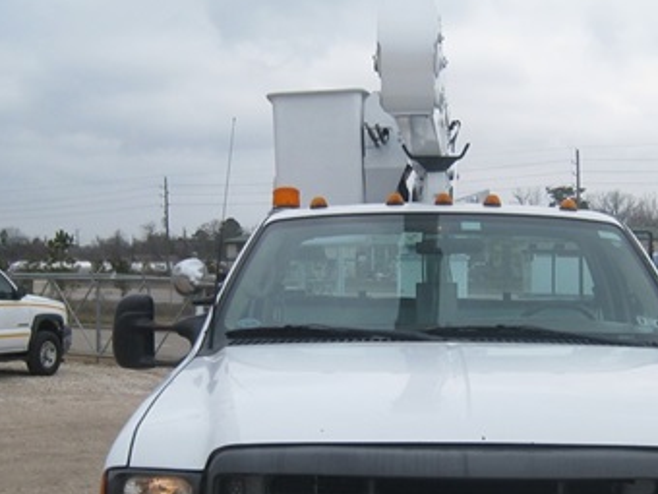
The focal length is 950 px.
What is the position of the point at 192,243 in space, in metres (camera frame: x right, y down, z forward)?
(-5.91, -0.11, 42.36)

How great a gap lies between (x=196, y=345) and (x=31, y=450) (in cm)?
619

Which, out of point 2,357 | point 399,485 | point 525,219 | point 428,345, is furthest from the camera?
point 2,357

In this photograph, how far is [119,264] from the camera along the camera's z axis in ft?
121

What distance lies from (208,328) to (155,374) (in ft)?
45.8

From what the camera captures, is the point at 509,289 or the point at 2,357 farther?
the point at 2,357

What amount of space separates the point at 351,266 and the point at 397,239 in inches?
9.6

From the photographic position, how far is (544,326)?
12.0 feet

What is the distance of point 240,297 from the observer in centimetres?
397

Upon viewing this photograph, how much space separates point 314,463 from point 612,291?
199 cm

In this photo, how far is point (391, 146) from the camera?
7602 mm

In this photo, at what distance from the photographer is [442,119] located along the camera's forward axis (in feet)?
25.1

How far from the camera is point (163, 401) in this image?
2.94 m

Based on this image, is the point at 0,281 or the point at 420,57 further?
the point at 0,281

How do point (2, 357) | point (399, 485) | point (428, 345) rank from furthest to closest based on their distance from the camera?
1. point (2, 357)
2. point (428, 345)
3. point (399, 485)

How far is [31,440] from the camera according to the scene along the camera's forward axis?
32.4 ft

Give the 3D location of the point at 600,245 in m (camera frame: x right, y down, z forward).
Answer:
(1.20, -0.01, 4.16)

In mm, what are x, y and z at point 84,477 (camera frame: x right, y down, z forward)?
(-2037, 1923, 7949)

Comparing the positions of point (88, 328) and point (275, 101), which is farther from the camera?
point (88, 328)

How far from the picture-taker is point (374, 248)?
408cm

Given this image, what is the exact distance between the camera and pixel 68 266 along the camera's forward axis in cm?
3810

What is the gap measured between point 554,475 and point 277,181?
5.62m

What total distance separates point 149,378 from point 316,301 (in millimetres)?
13283
